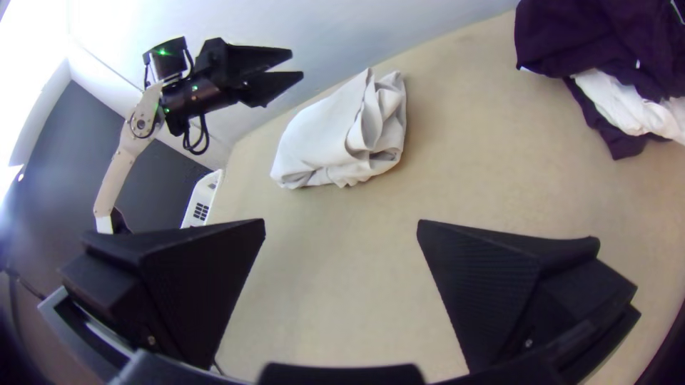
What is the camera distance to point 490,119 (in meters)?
0.281

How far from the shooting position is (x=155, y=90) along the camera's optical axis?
9.69 inches

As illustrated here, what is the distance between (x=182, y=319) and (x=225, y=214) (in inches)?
29.00

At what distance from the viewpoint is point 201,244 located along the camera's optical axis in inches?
2.36

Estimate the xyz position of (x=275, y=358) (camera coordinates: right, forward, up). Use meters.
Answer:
(-0.118, 0.313, -0.341)

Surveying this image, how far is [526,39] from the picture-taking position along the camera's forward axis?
0.200 meters

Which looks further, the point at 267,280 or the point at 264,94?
the point at 267,280

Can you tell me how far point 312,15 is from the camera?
0.550 metres

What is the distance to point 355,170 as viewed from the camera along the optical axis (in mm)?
350

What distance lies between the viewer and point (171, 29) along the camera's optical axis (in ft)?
1.950

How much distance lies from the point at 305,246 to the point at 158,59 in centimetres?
37.3

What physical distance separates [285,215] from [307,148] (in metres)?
0.163

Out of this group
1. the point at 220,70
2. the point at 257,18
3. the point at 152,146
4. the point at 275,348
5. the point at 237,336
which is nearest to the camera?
the point at 220,70

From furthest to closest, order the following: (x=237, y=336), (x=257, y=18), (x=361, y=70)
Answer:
(x=361, y=70), (x=257, y=18), (x=237, y=336)

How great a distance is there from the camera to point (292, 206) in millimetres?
479

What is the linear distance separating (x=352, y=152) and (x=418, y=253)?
0.540 feet

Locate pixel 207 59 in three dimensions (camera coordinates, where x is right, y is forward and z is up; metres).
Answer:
(-0.174, 0.260, 0.134)

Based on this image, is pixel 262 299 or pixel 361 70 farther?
pixel 361 70

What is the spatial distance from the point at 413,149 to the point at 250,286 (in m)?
0.424

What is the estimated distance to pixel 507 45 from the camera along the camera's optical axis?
0.302 m

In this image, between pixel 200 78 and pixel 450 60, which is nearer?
pixel 200 78

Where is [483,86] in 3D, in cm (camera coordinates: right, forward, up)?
(20.8, 30.9, 11.4)

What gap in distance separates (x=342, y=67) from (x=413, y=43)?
0.227 metres
